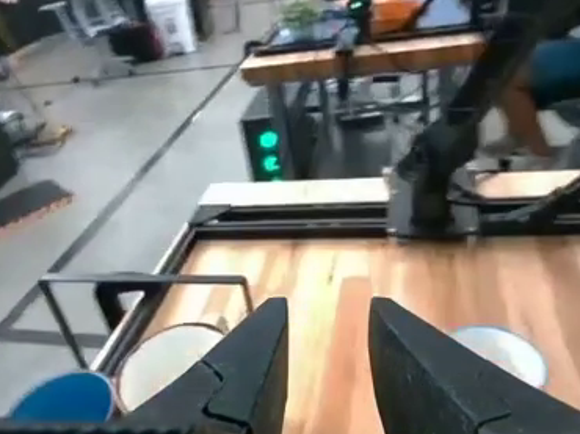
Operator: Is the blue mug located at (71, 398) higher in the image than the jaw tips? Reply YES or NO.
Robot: NO
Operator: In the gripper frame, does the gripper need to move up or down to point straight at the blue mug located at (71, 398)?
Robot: down
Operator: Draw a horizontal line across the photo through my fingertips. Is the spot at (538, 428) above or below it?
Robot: below
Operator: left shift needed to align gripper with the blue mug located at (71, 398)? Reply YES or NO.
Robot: YES
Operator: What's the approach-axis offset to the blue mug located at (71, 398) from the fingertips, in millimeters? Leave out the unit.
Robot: 235
